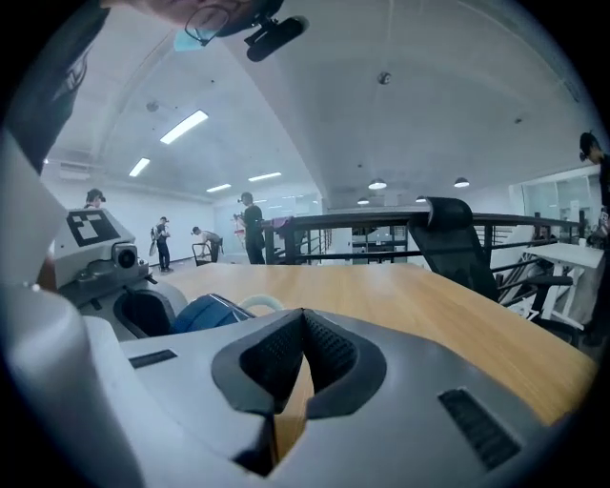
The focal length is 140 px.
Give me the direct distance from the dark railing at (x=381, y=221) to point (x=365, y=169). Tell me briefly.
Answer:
Just about 4.53 metres.
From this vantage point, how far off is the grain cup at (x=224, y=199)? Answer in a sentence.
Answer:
I can't find the grain cup in this picture.
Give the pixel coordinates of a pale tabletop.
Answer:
(x=428, y=296)
